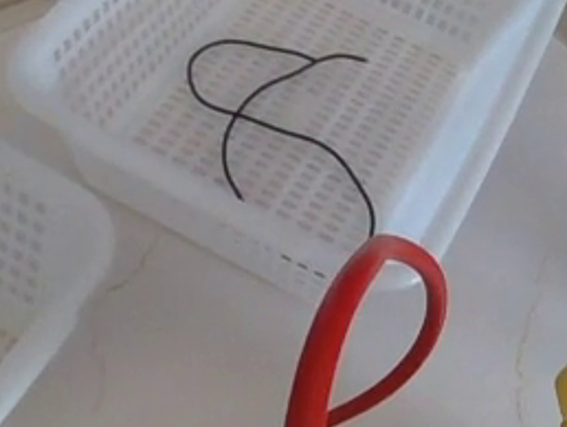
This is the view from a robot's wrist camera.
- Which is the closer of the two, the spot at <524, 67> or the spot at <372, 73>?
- the spot at <524, 67>
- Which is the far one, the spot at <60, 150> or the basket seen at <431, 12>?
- the basket seen at <431, 12>
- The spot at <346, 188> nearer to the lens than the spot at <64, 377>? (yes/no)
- no
